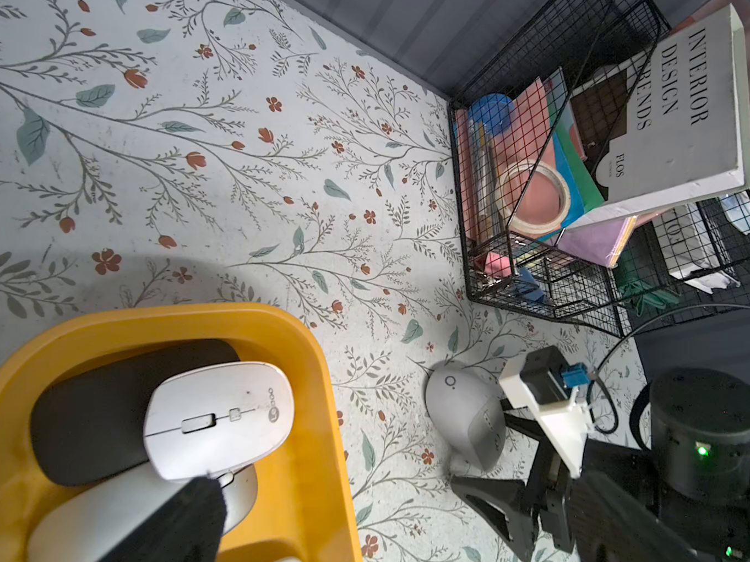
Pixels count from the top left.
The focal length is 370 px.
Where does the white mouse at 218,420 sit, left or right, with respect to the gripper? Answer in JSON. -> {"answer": "left"}
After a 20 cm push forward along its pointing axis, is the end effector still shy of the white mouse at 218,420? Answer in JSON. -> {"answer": false}
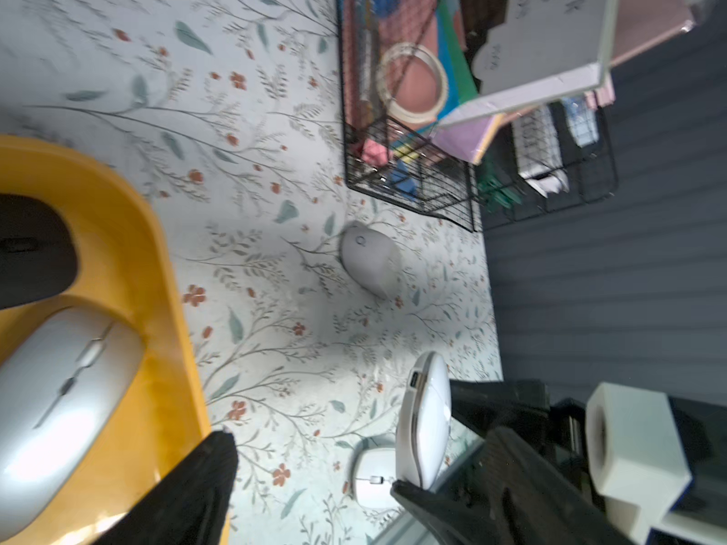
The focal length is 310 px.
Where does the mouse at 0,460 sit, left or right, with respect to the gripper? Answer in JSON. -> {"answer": "left"}
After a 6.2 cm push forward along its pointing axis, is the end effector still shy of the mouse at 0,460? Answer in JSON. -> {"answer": false}
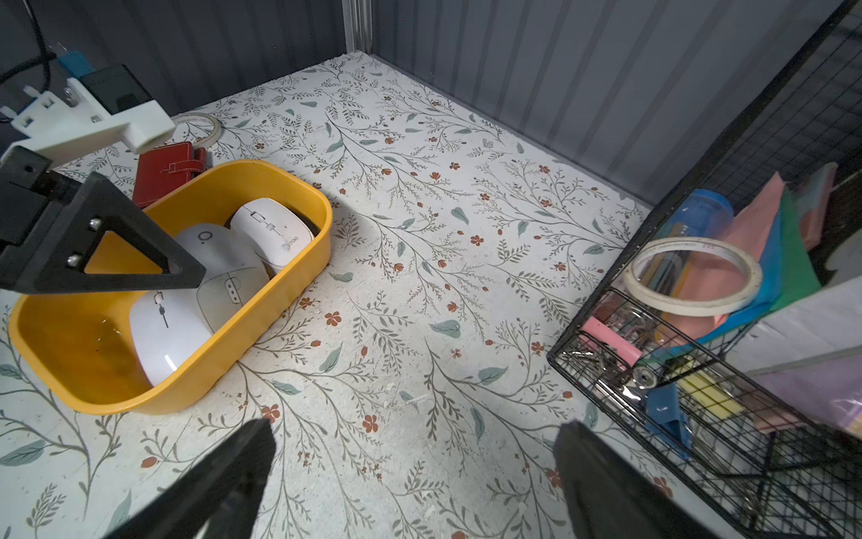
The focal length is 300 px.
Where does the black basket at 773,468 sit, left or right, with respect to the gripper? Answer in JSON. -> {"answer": "right"}
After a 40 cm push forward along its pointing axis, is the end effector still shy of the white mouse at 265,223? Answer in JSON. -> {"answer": false}
